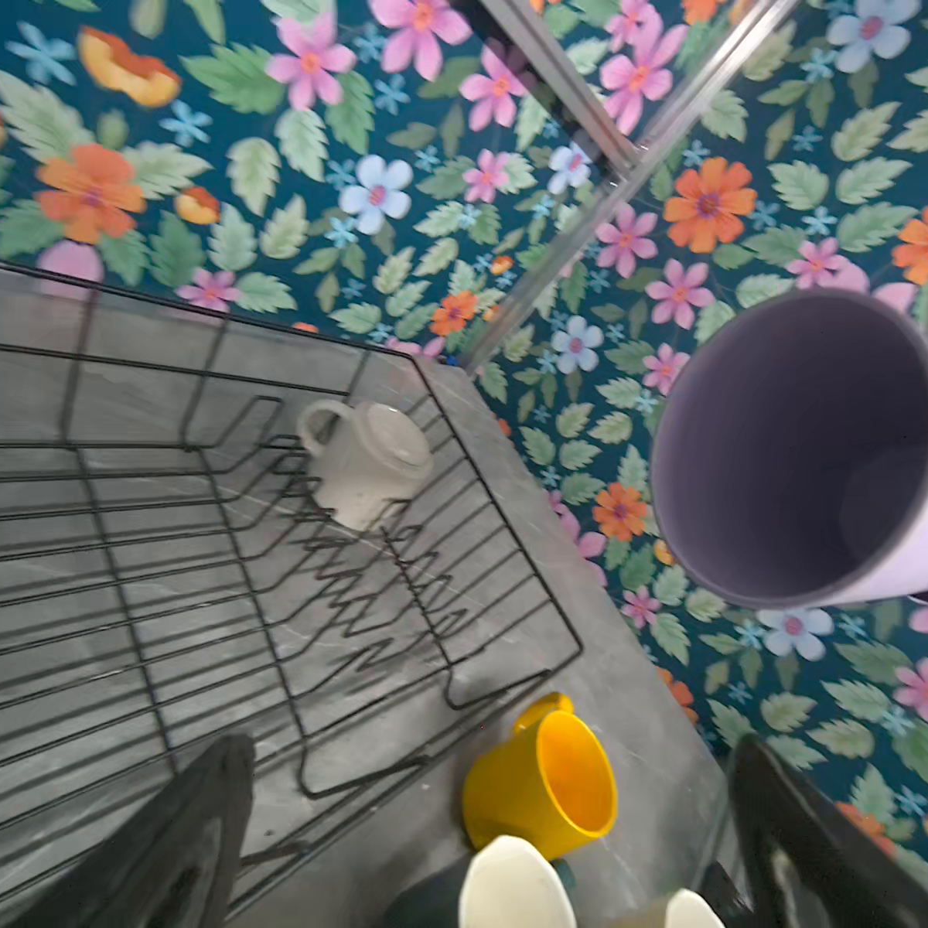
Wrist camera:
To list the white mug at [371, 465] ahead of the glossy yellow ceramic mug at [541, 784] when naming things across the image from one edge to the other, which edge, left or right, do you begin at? Left.
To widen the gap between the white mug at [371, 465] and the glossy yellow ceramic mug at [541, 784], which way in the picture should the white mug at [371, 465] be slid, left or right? Left.
